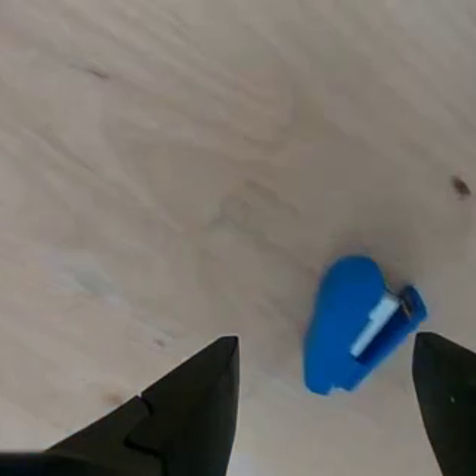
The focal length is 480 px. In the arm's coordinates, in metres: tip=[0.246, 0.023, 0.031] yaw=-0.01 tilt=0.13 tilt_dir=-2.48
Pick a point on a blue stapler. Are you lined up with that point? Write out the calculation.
Blue stapler: at (368, 317)
Spot straight below the gripper: (327, 296)
Error right in the picture ≈ 0.011 m
Error up in the picture ≈ -0.003 m
Picture right, in the arm's axes = (cos(yaw), sin(yaw)) = (cos(-0.01), sin(-0.01)) = (1.000, -0.010)
Picture up, in the arm's axes = (-sin(yaw), cos(yaw)) = (0.010, 1.000)
Move = error right × picture right + error up × picture up = 0.011 × (1.000, -0.010) + (-0.003) × (0.010, 1.000) = (0.011, -0.003) m
New position = tip + move = (0.246, 0.023) + (0.011, -0.003) = (0.257, 0.020) m
Length of the move = √(0.011² + (-0.003)²) = 0.011 m
Lined up (within 0.02 m)? 0.011 < 0.02, so yes
